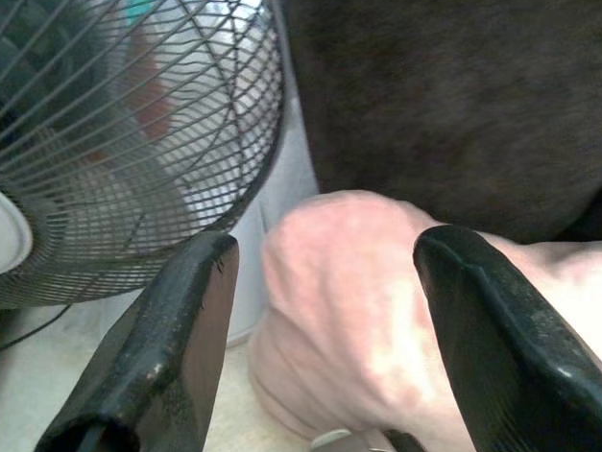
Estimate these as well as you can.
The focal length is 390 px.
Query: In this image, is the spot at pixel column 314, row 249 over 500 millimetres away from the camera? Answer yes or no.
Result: no
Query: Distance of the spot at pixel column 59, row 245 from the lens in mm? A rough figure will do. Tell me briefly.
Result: Looks like 194 millimetres.
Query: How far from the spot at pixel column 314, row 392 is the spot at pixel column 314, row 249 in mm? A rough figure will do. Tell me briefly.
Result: About 115 millimetres.
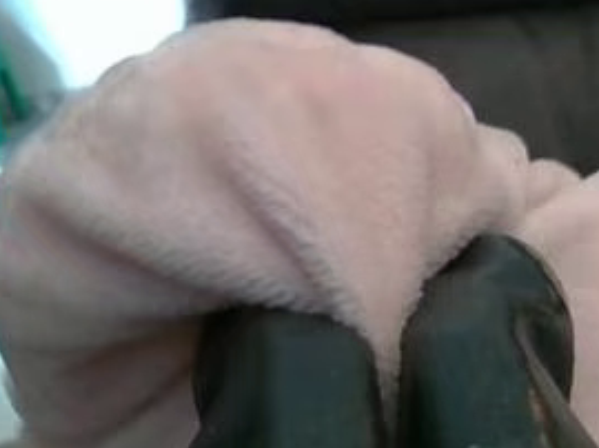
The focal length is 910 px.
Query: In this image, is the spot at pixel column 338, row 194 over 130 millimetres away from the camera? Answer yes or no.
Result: no
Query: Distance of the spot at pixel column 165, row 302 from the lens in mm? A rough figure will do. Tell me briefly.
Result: Looks like 90 millimetres.
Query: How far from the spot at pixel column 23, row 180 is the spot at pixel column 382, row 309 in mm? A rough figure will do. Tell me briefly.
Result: About 42 millimetres.
